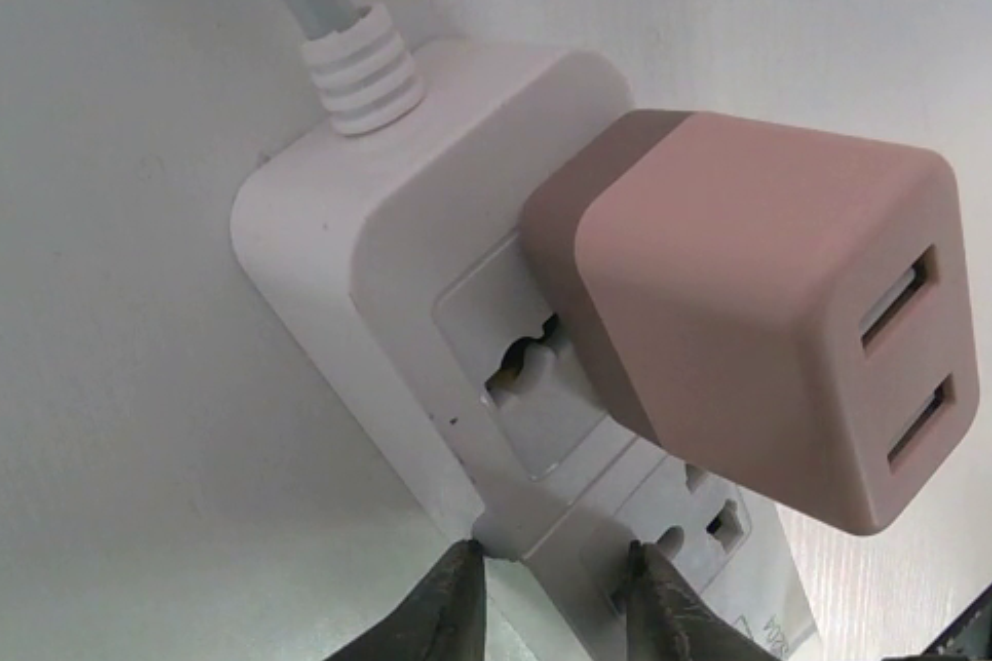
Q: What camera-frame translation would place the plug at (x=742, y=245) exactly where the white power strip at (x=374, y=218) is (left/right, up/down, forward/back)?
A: 38 millimetres left, 5 millimetres up, 10 millimetres forward
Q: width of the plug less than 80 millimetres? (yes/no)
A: Yes
